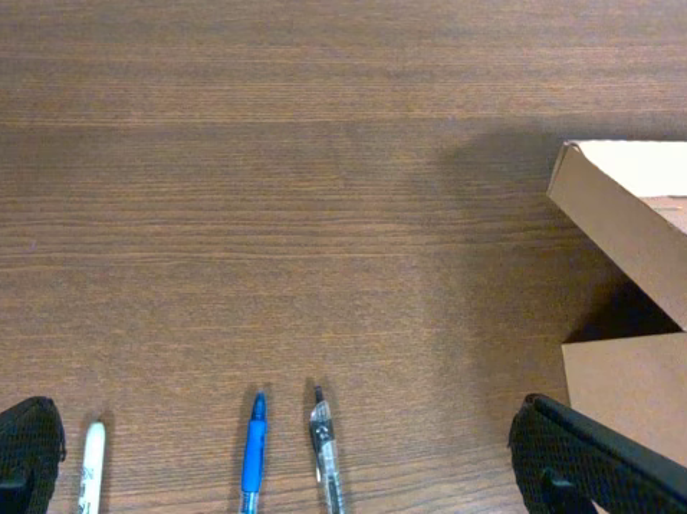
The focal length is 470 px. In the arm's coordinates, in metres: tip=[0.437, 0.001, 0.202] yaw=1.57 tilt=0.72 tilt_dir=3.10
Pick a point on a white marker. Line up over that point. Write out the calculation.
White marker: pixel (89, 486)
Where the gripper would land: (281, 395)
Error right in the image ≈ -0.113 m
Error up in the image ≈ -0.053 m
Image right, in the arm's axes = (cos(yaw), sin(yaw)) = (cos(1.57), sin(1.57)) = (0.001, 1.000)
Image up, in the arm's axes = (-sin(yaw), cos(yaw)) = (-1.000, 0.001)
Move = error right * image right + error up * image up = -0.113 * (0.001, 1.000) + (-0.053) * (-1.000, 0.001) = (0.053, -0.113) m
New position = tip + move = (0.437, 0.001) + (0.053, -0.113) = (0.490, -0.112) m
Length of the move = sqrt(0.053^2 + (-0.113)^2) = 0.125 m
Lined up to begin with (within 0.02 m)? 0.125 >= 0.02, so no
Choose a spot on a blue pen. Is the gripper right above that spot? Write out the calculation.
Blue pen: pixel (253, 463)
Where the gripper would land: (281, 395)
Error right in the image ≈ -0.017 m
Error up in the image ≈ -0.039 m
Image right, in the arm's axes = (cos(yaw), sin(yaw)) = (cos(1.57), sin(1.57)) = (0.001, 1.000)
Image up, in the arm's axes = (-sin(yaw), cos(yaw)) = (-1.000, 0.001)
Move = error right * image right + error up * image up = -0.017 * (0.001, 1.000) + (-0.039) * (-1.000, 0.001) = (0.039, -0.017) m
New position = tip + move = (0.437, 0.001) + (0.039, -0.017) = (0.476, -0.016) m
Length of the move = sqrt(0.039^2 + (-0.017)^2) = 0.043 m
Lined up (within 0.02 m)? 0.043 >= 0.02, so no
